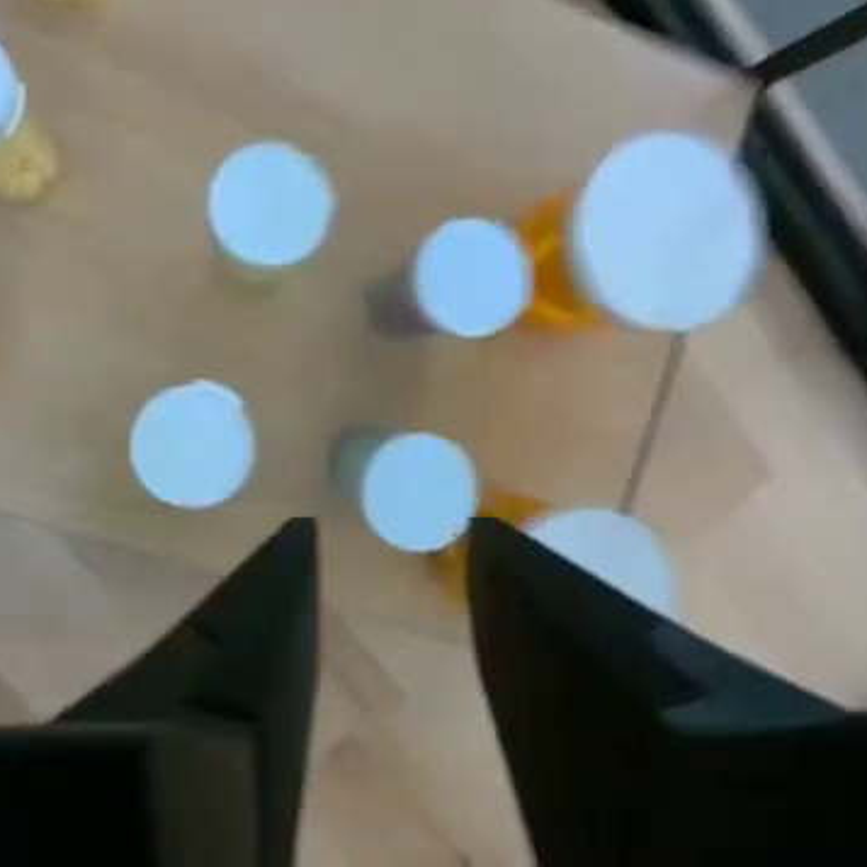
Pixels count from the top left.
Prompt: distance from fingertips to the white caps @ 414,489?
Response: Around 0.066 m

